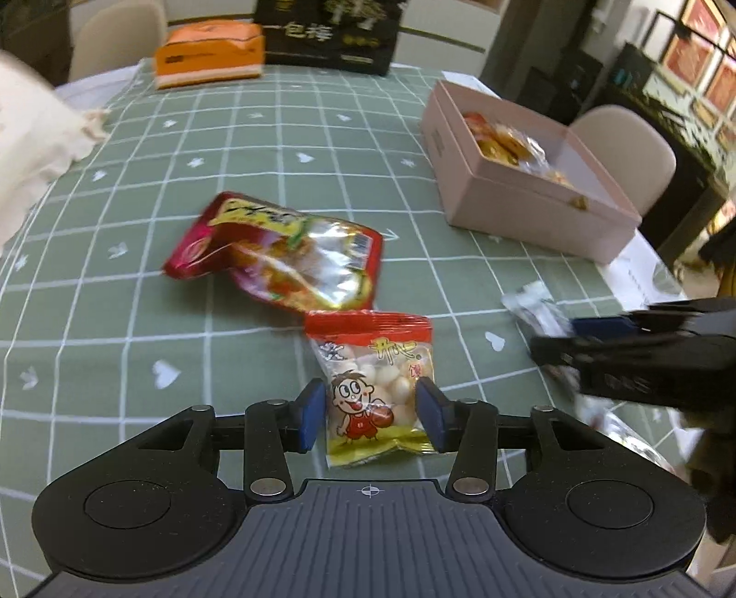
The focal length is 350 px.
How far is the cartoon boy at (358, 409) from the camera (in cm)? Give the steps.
Real span: about 2.9 cm
Endpoints: (356, 371), (361, 437)
Span in the image = sqrt((361 - 356)^2 + (437 - 371)^2) = 66 px
Depth = focal length * real span / span in the image = 350 * 2.9 / 66 = 15.4 cm
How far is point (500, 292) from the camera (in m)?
0.241
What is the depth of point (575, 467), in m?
0.059
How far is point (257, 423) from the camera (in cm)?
8.4
